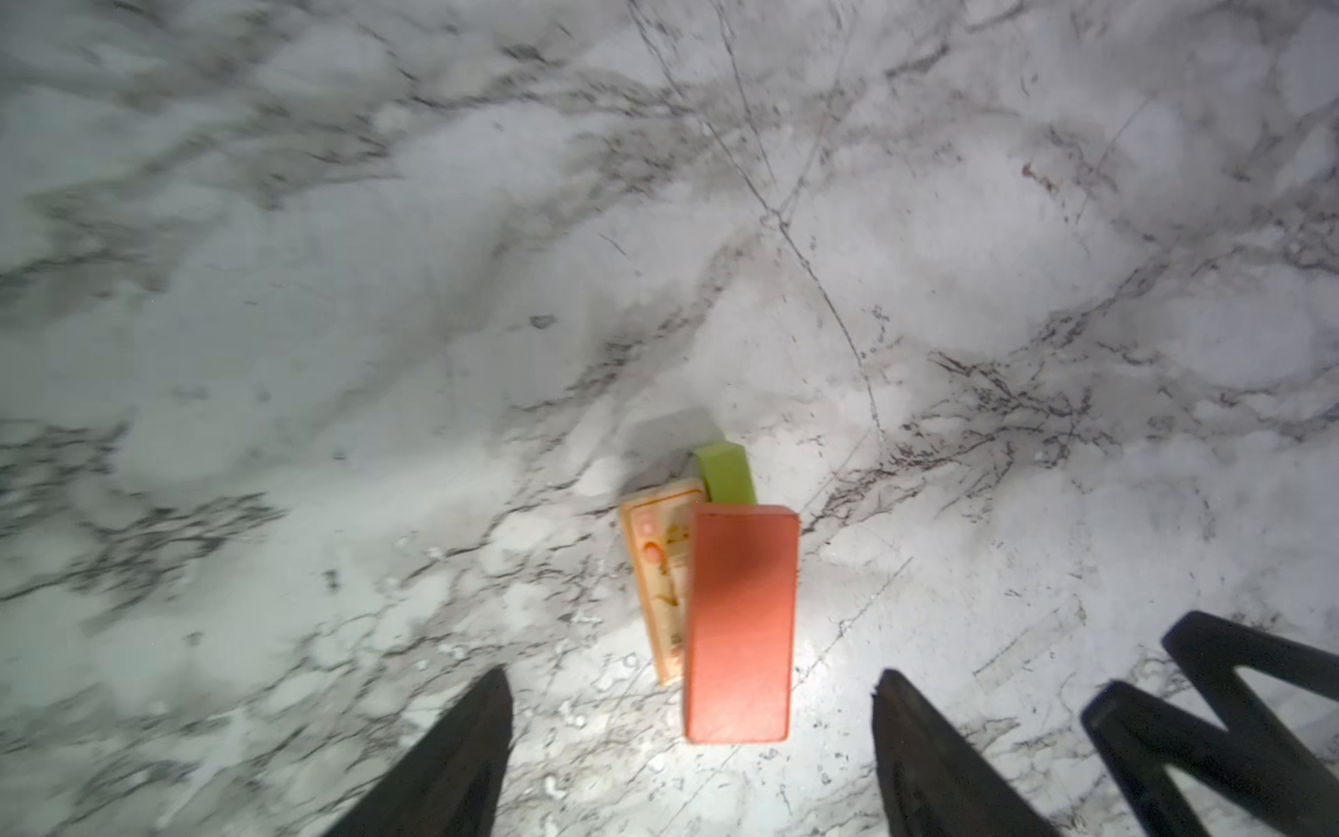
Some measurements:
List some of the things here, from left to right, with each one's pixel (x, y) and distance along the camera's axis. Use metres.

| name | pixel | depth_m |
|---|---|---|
| green block | [724, 468] | 0.156 |
| orange rectangular block | [744, 564] | 0.128 |

